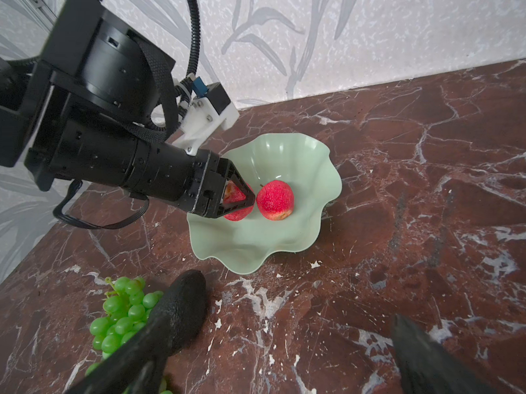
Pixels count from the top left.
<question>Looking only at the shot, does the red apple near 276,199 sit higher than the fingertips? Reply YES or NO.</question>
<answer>YES</answer>
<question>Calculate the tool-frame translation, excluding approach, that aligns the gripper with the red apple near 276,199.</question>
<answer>right by 1 mm, then down by 54 mm</answer>
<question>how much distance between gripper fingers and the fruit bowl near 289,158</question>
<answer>298 mm</answer>
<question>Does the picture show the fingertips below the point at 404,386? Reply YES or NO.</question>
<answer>NO</answer>
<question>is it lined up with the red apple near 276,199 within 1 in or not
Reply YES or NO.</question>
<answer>NO</answer>
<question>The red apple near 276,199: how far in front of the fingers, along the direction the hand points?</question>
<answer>215 mm</answer>
